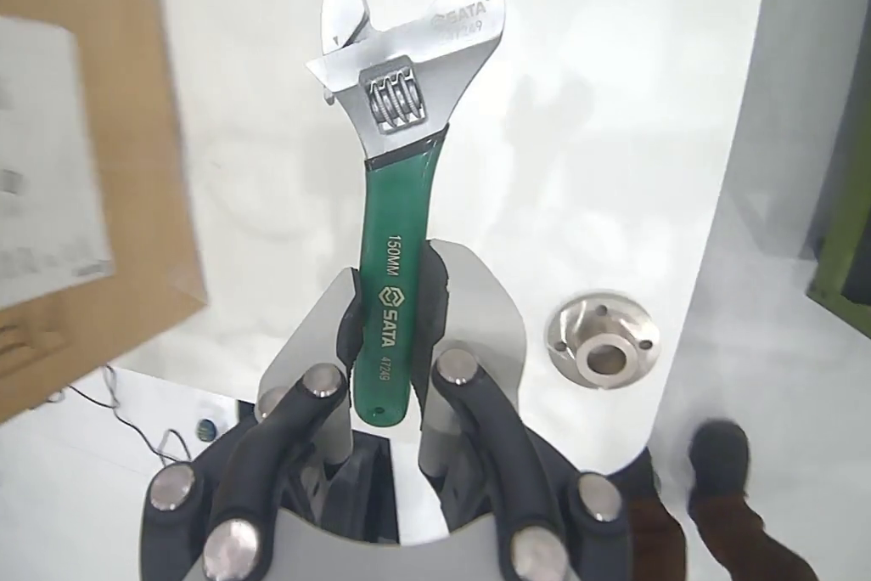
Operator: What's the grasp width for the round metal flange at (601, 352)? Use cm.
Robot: About 5.9 centimetres, judging by the image.
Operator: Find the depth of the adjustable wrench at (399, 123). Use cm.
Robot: Roughly 10.3 centimetres from the viewpoint.
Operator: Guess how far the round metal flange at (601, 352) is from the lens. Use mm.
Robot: It's about 210 millimetres away.
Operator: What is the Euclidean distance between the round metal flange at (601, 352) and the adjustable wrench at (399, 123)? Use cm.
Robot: Around 17.1 centimetres.
